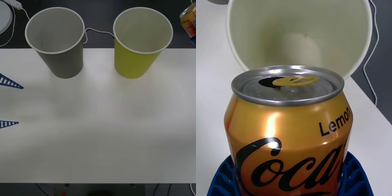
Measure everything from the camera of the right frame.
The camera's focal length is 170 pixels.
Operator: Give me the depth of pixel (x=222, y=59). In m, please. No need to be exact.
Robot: 0.46 m
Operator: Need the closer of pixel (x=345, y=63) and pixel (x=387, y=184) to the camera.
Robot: Pixel (x=345, y=63)
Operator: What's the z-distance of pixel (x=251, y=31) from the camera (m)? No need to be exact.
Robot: 0.31 m
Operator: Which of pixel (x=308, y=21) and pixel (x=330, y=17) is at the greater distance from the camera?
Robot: Pixel (x=308, y=21)
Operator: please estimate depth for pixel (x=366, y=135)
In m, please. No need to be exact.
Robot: 0.47 m
